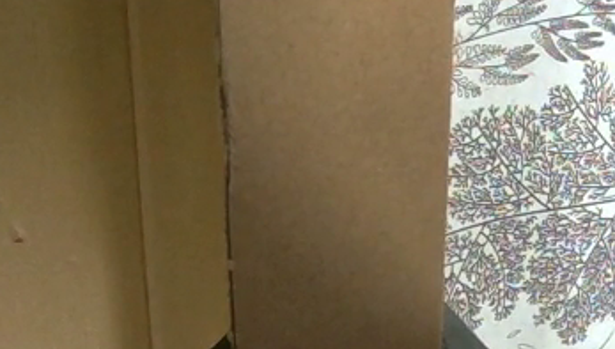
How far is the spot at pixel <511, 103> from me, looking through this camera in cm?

25.5 cm

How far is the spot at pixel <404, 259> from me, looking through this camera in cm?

9.4 cm

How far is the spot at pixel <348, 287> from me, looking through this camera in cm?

9.2 cm

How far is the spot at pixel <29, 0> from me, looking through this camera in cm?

20.2 cm

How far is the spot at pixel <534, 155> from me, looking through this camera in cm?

26.3 cm

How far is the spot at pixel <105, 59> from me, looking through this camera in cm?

21.0 cm

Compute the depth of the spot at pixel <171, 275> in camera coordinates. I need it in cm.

22.7 cm

